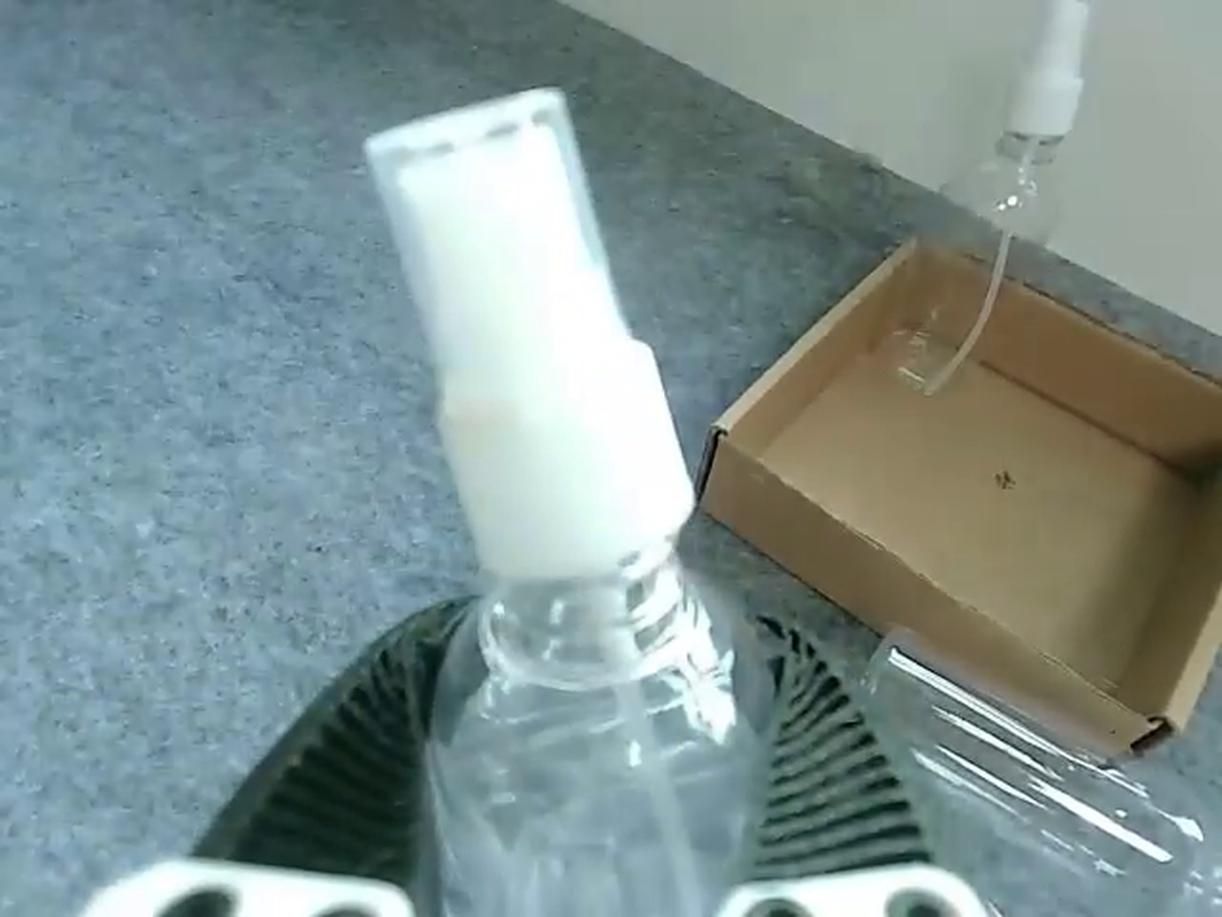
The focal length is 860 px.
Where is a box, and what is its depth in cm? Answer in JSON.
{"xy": [1024, 516], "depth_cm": 32.0}
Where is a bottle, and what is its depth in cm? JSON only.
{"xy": [1003, 201], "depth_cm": 30.3}
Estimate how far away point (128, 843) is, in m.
0.221
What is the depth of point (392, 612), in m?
0.269
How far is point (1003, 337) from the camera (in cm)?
36.1
